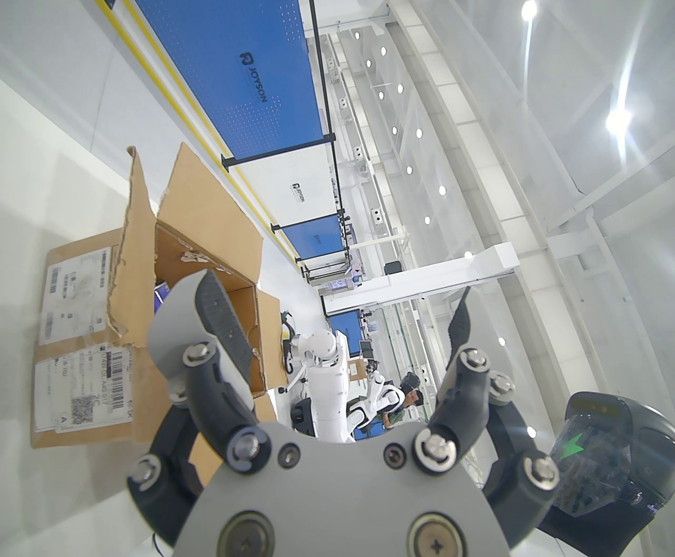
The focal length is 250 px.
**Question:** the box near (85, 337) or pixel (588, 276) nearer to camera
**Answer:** box near (85, 337)

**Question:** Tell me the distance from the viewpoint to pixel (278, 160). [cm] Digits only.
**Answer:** 255.4

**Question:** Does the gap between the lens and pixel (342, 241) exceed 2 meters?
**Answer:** Yes.

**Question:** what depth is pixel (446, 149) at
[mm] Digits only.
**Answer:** 6753

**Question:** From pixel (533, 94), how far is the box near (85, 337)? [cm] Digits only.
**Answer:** 744.1

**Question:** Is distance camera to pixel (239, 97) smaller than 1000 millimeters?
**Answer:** No.

